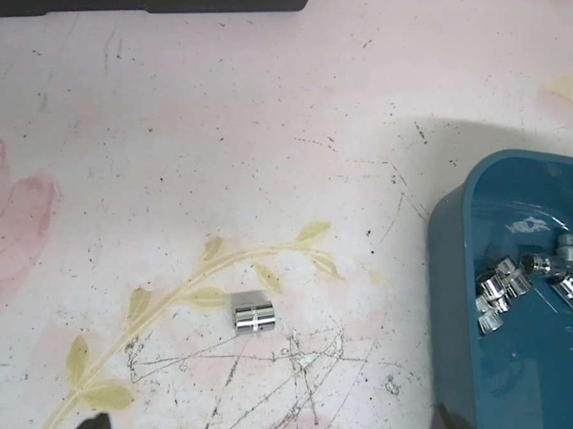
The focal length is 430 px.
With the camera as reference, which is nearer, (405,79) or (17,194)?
(17,194)

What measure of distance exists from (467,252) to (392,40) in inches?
7.85

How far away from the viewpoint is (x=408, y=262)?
1.075 feet

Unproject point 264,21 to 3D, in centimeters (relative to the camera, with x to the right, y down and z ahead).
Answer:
(-1.8, -14.9, 34.7)

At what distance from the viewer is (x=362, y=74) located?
35.9cm

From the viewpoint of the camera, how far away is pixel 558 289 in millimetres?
345

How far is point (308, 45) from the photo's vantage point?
1.156ft

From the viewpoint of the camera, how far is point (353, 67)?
0.358m

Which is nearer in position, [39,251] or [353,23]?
[39,251]

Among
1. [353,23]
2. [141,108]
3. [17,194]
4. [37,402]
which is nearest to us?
[37,402]

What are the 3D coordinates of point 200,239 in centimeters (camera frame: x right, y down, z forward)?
(-6.0, 1.6, 29.1)

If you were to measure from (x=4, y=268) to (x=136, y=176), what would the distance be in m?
0.095

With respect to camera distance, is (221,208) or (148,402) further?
(221,208)

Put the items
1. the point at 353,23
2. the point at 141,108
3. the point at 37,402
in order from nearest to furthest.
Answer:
the point at 37,402, the point at 141,108, the point at 353,23

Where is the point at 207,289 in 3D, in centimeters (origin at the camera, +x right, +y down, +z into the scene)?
(-5.3, 4.7, 28.5)

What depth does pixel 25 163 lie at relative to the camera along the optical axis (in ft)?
0.900

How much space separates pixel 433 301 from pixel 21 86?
32.3cm

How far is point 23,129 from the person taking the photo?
10.98 inches

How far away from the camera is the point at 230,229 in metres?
0.298

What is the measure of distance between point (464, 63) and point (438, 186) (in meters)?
0.120

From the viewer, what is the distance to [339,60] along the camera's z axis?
35.6cm

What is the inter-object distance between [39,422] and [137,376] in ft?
0.185

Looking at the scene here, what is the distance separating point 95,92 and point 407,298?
265mm
